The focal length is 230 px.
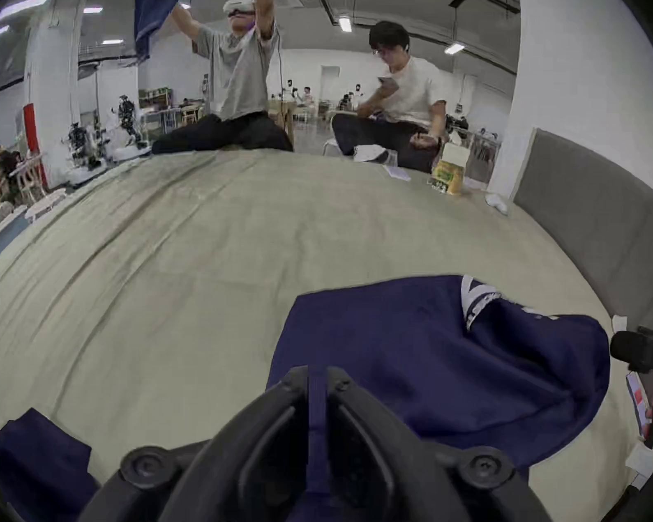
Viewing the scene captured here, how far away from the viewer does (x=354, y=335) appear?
210 millimetres

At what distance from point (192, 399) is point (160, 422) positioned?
0.041m

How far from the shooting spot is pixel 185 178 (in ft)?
1.913

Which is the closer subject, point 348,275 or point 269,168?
point 348,275

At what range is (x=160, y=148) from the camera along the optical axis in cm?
90.1

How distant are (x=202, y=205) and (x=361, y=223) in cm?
33.2

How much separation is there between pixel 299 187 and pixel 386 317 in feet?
1.397

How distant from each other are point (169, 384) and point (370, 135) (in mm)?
1362

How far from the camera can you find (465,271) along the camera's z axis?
358 millimetres

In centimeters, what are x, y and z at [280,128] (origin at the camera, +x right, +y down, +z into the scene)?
(-21.2, -62.7, 97.6)

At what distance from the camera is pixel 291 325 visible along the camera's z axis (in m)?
0.239

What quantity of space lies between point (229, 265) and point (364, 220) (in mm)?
269

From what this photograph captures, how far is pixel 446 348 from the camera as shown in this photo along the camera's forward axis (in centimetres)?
19.3

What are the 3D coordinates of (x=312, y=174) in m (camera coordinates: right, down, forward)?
(-0.038, -0.254, 0.654)

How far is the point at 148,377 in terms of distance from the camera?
0.552 ft

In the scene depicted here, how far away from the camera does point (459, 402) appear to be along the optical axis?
153mm

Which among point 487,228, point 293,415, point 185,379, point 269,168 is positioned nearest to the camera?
point 293,415

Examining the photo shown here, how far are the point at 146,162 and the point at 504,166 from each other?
1903mm

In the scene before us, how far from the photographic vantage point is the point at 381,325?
219 millimetres

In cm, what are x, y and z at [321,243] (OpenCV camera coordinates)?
(-0.8, -2.8, 37.1)

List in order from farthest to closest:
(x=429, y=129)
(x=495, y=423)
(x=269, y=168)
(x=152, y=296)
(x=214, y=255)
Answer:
1. (x=429, y=129)
2. (x=269, y=168)
3. (x=214, y=255)
4. (x=152, y=296)
5. (x=495, y=423)

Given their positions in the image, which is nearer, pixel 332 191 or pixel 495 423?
pixel 495 423

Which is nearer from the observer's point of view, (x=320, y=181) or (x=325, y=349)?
(x=325, y=349)
